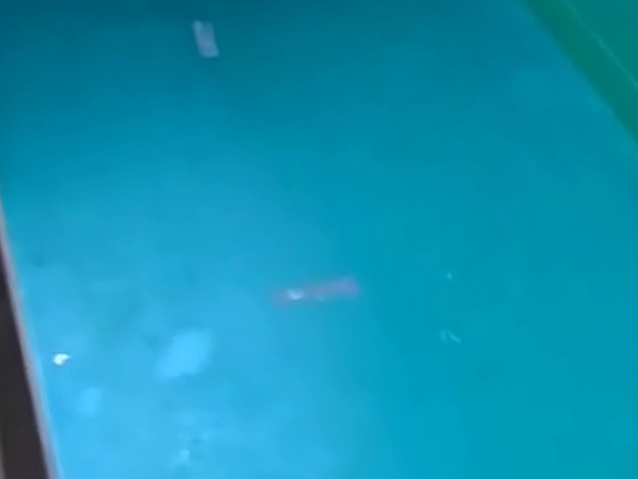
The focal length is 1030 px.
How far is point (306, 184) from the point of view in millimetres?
680

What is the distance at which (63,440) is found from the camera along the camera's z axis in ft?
1.456

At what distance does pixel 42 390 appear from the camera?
45.5 centimetres

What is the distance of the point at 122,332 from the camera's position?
492 millimetres

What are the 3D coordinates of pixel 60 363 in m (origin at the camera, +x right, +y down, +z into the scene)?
(-0.116, 0.055, 0.472)

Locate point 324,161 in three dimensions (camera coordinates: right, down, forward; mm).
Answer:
(4, -52, 680)

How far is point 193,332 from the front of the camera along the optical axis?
482 millimetres

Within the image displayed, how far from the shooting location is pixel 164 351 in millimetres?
476

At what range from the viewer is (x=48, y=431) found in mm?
444

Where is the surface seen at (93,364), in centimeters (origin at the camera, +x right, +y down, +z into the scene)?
(-10.2, 5.6, 47.5)

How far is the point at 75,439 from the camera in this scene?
443mm

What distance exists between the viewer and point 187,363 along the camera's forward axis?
47.1 centimetres
